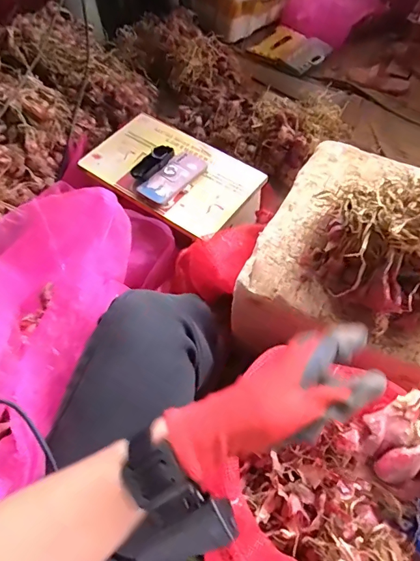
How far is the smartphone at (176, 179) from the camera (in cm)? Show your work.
Opposite edges: (148, 199), (198, 157)
True size across the view: about 14.8 cm
Size in pixels = sqrt((198 - 148)^2 + (199 - 157)^2) = 65 px
Focal length: about 410 px
Depth = focal length * true size / size in pixels = 410 * 14.8 / 65 = 93.4 cm
